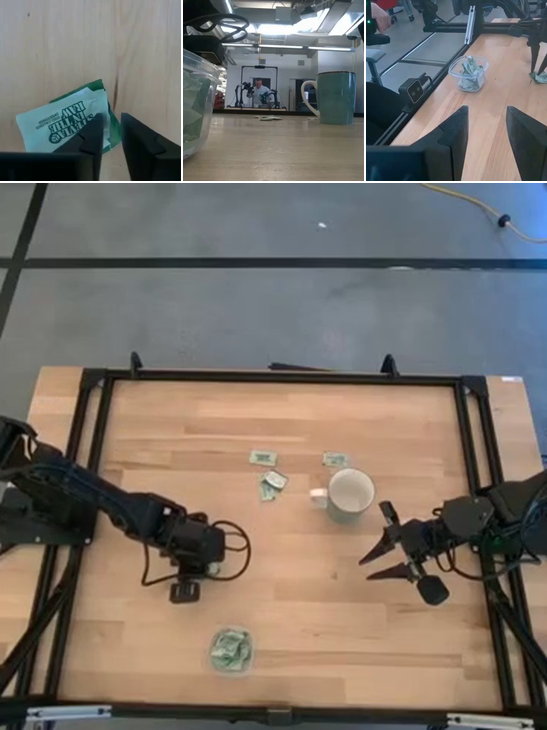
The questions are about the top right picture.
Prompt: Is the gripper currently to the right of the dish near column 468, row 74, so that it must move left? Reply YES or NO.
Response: YES

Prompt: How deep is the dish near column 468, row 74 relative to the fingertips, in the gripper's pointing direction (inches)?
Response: roughly 10.8 inches

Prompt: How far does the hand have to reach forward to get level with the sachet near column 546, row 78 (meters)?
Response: roughly 0.290 meters

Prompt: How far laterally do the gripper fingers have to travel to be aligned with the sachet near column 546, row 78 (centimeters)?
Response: 17.4 centimeters to the right

